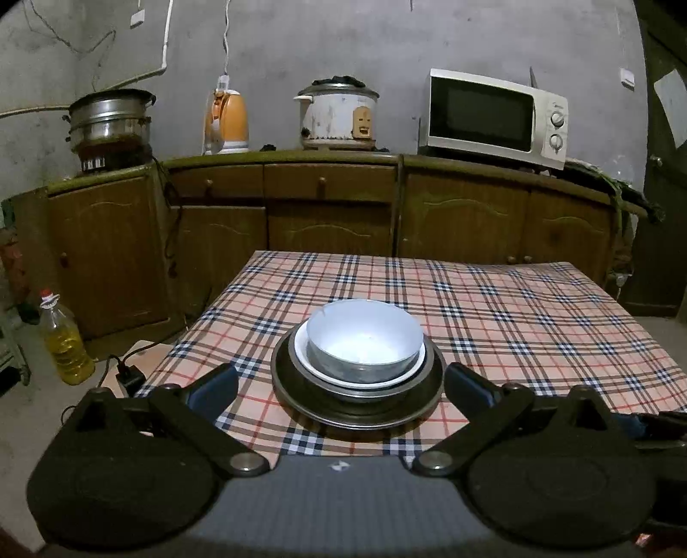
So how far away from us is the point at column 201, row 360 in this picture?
0.386 m

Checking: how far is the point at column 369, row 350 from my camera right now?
0.355 m

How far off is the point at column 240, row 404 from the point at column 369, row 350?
0.160 m

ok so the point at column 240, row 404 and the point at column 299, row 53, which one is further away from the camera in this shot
the point at column 299, row 53

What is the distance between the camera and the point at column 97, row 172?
0.783 m

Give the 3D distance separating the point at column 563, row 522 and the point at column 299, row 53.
1.532 m

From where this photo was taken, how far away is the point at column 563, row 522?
0.034 m

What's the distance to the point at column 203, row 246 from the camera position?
0.993 m

